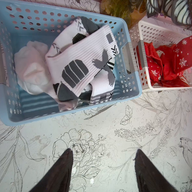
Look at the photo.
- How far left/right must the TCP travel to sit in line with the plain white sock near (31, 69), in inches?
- It's 5.5 inches to the left.
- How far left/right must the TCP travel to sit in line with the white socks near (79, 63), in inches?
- It's 2.1 inches to the left.
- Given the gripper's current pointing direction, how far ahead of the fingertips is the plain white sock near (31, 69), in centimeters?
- I'd say 14.1 centimeters.
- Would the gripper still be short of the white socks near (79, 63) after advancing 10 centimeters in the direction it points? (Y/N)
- Y
